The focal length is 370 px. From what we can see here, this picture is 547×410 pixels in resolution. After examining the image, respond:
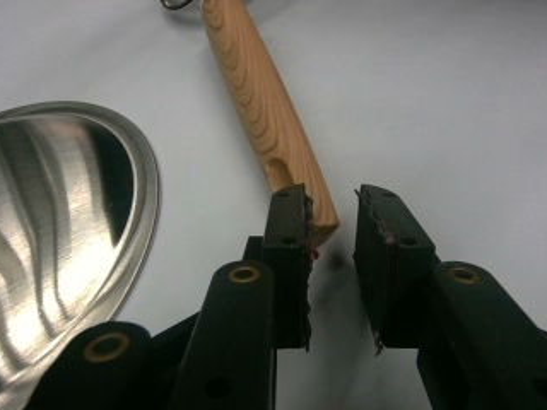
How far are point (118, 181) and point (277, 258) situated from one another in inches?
3.69

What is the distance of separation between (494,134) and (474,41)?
0.053 metres

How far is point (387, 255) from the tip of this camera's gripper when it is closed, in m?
0.042

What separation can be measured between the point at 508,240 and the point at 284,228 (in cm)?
7.1

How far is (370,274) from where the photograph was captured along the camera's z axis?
8.3cm

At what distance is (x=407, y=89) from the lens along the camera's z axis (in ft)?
0.474

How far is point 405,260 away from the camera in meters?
0.069

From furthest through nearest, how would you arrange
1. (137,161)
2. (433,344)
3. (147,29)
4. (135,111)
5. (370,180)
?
(147,29), (135,111), (137,161), (370,180), (433,344)

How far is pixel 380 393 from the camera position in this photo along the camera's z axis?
0.091 m

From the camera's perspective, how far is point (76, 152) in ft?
0.509

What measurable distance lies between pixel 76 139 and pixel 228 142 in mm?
66

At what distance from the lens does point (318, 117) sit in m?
0.146

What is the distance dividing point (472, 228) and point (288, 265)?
0.068 m

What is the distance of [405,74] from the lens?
0.149 metres

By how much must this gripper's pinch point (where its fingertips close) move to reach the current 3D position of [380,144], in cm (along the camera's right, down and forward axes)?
(2.1, -2.9, 2.1)

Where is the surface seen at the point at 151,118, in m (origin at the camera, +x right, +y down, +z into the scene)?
(-0.053, -0.038, 0.165)

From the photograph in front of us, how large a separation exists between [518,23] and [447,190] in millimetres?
97

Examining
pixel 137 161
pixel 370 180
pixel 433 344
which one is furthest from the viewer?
pixel 137 161

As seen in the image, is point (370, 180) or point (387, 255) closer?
point (387, 255)

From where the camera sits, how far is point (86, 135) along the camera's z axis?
16.0 cm

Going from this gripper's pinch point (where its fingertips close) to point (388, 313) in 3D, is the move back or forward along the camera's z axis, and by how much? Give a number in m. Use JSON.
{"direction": "back", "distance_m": 0.039}

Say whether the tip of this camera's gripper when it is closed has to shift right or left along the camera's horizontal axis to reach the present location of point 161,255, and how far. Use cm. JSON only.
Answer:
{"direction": "left", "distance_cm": 5.5}

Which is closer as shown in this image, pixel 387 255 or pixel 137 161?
pixel 387 255

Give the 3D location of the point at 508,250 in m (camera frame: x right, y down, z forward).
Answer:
(0.068, 0.013, 0.103)

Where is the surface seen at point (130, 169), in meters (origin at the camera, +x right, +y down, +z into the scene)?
(-0.055, -0.014, 0.146)

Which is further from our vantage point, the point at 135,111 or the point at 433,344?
the point at 135,111

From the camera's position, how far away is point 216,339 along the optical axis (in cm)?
5.5
